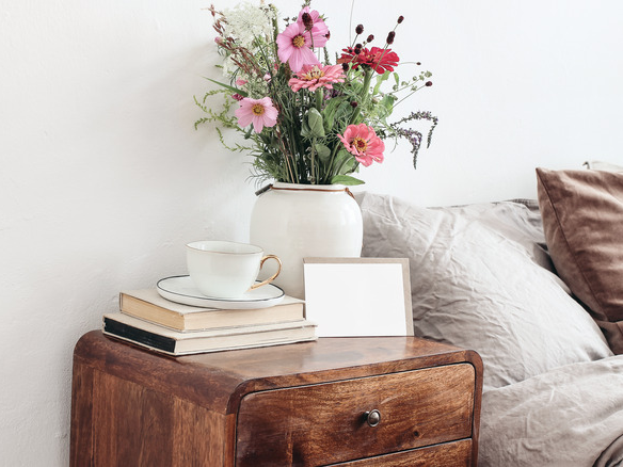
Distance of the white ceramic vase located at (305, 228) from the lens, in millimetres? Depth: 1514 millimetres.
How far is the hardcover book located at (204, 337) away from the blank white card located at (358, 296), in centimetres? That's roughly 24.4 centimetres.
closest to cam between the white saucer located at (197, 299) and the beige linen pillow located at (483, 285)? It looks like the white saucer is nearer.
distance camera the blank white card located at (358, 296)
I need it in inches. Its depth is about 59.8 inches.
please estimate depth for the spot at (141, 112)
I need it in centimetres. About 157.1 centimetres.
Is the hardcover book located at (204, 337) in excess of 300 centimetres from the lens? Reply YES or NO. NO
